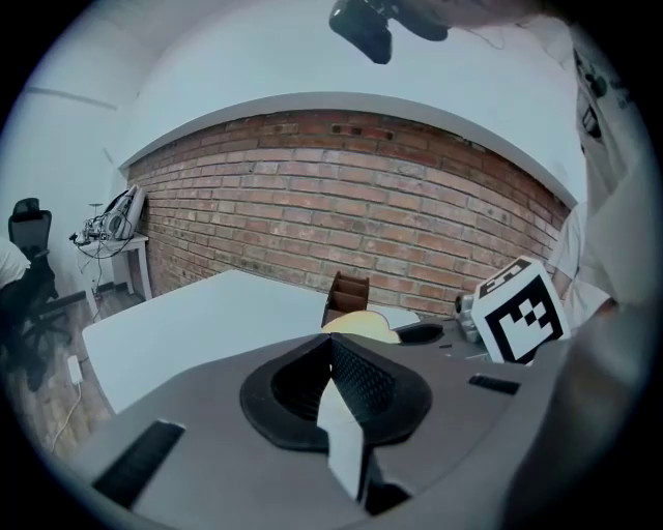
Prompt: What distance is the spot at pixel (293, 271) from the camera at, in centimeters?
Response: Depth: 60.9 cm.

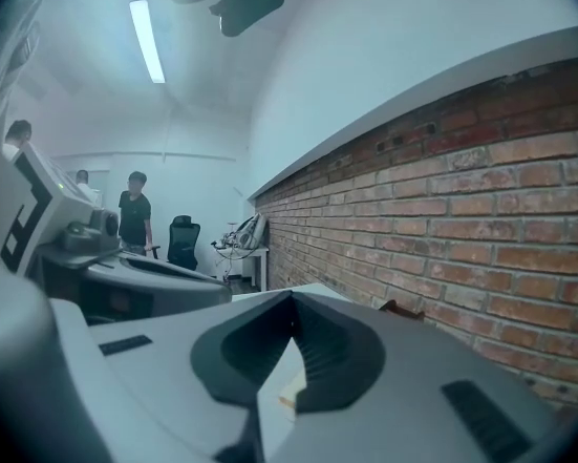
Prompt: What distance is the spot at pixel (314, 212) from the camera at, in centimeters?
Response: Depth: 91.9 cm.

